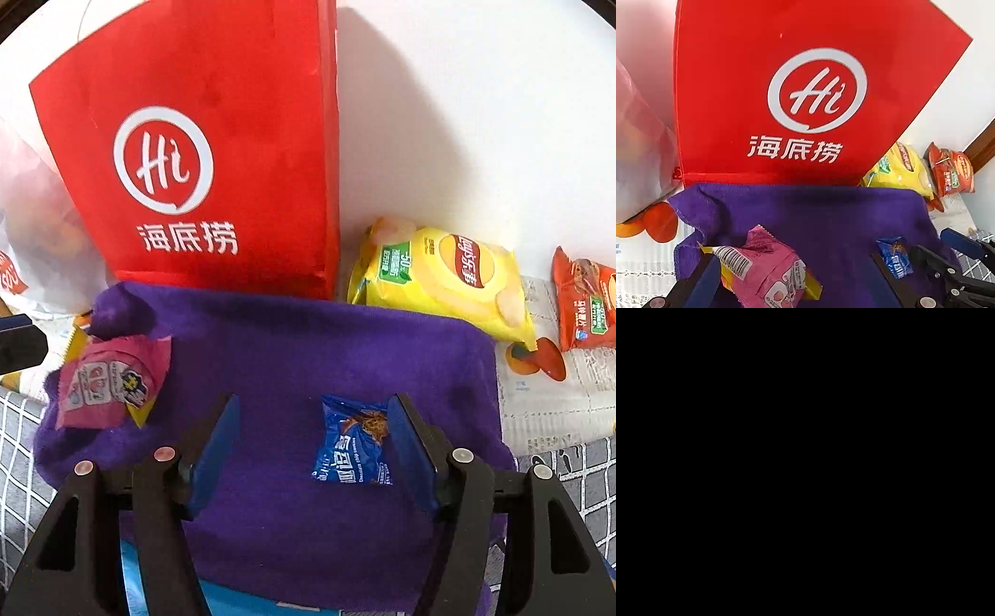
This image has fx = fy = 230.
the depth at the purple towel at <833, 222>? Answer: 277 mm
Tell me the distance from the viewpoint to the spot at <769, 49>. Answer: 143 mm
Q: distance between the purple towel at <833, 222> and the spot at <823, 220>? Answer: 15 mm
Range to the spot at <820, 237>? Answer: 258 mm
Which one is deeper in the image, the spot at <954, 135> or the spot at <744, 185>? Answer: The spot at <954, 135>
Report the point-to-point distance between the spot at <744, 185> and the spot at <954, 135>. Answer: 514 mm
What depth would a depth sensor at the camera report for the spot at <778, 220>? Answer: 253 mm
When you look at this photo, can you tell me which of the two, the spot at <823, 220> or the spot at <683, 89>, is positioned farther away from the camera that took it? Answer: The spot at <823, 220>
